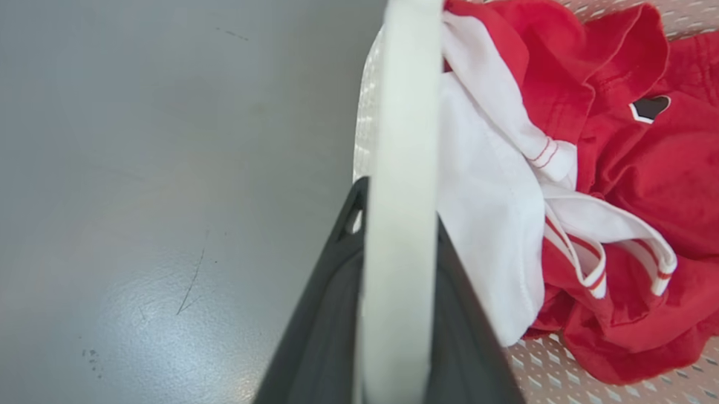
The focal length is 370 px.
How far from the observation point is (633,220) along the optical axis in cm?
14.7

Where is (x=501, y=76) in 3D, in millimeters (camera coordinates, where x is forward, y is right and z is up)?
(141, 58, 51)

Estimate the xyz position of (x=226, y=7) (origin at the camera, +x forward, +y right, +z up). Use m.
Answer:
(0.189, -0.072, 0.105)

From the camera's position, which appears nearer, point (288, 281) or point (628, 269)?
point (628, 269)

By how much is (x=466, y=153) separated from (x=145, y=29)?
6.85 inches

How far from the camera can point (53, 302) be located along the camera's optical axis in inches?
7.92

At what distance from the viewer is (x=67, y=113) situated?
0.18 meters

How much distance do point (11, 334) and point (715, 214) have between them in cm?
37.0

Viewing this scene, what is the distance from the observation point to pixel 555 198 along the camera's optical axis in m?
0.15

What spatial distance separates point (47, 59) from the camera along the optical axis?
0.18 metres

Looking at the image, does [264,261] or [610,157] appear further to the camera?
[264,261]

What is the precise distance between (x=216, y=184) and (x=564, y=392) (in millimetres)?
207

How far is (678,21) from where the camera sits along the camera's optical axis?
6.60 inches

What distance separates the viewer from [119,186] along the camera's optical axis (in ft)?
0.65

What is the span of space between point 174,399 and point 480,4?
27.0 cm

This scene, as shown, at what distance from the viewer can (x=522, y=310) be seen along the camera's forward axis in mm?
150

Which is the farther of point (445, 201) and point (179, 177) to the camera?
point (179, 177)

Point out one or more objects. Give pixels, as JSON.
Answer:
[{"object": "white handle band", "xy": [407, 99]}]
